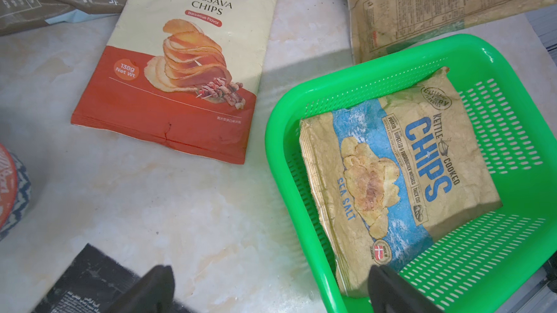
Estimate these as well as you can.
how much to move the arm left or right and up or down so it lines up with the cream-and-orange bag @ (172, 89)
Reply in plain English. -> Move 4.5 inches left and 1.3 inches up to align with the cream-and-orange bag @ (172, 89).
Should the end effector go left or right so it's aligned with the green basket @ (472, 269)? Reply in plain English. -> The green basket? right.
How far ahead of the fingertips, in the direction they point, is the cream-and-orange bag @ (172, 89)? Reply in plain English. -> 8.0 inches more.
